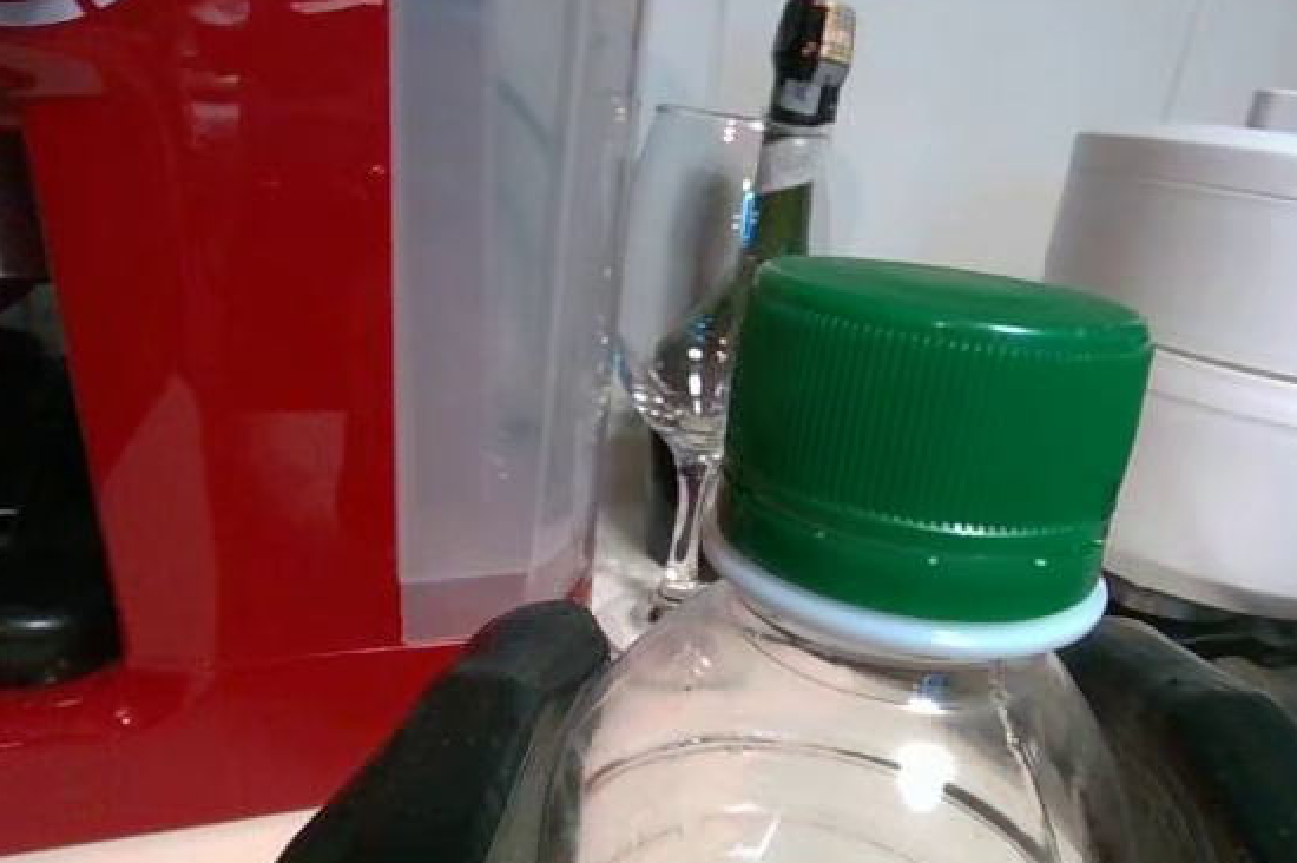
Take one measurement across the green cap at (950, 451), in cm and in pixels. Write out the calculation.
Actual size ~ 2.7 cm
Edge pixels: (732, 405), (1119, 487)
Size in the image = sqrt((1119 - 732)**2 + (487 - 405)**2) = 396 px
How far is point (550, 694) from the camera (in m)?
0.08
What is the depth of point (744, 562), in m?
0.07
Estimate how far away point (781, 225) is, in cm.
37.1
